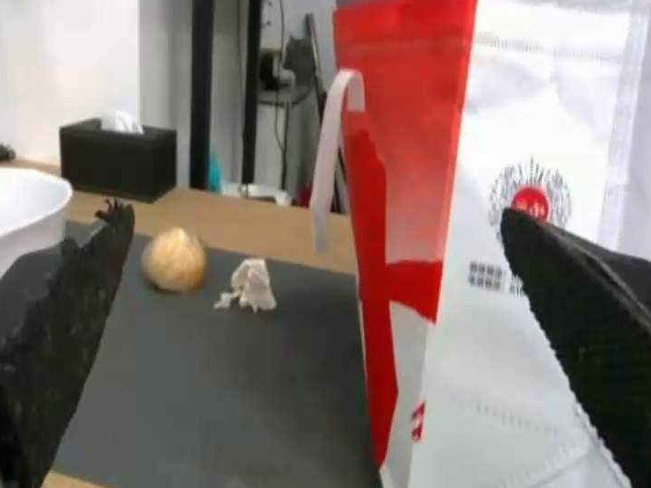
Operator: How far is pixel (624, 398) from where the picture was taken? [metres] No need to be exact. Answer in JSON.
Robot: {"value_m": 0.09}
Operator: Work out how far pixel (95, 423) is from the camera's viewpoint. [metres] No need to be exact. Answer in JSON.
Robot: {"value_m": 0.38}
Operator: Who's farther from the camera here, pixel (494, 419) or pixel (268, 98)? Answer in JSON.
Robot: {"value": "pixel (268, 98)"}
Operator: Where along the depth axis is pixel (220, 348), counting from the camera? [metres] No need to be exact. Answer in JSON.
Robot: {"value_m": 0.49}
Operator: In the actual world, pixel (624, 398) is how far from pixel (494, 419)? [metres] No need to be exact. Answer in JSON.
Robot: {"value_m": 0.23}
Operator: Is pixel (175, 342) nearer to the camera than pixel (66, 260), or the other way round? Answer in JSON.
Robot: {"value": "pixel (66, 260)"}
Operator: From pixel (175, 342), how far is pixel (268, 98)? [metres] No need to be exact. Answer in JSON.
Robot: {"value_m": 1.65}
